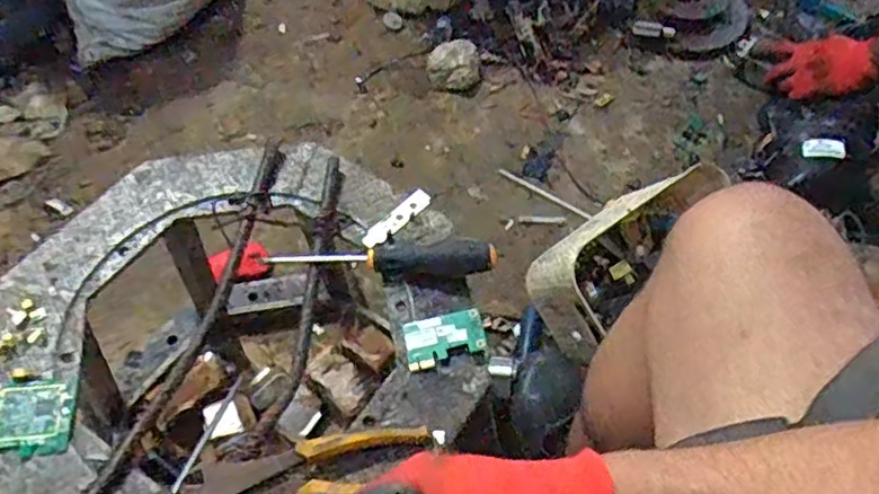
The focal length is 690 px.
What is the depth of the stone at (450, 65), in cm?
121.3
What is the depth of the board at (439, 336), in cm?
56.8
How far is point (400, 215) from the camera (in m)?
0.638
